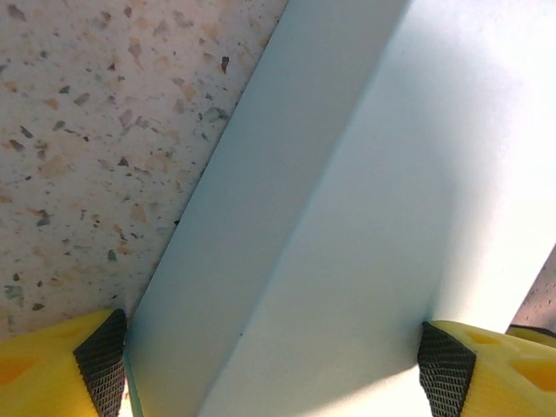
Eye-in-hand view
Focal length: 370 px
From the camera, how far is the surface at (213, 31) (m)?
About 0.081 m.
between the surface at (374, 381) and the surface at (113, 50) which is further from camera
The surface at (374, 381).
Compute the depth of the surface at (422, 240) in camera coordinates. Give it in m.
About 0.084 m.
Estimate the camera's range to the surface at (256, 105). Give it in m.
About 0.083 m.
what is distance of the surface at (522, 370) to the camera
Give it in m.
About 0.069 m.
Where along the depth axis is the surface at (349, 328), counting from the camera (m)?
About 0.082 m.
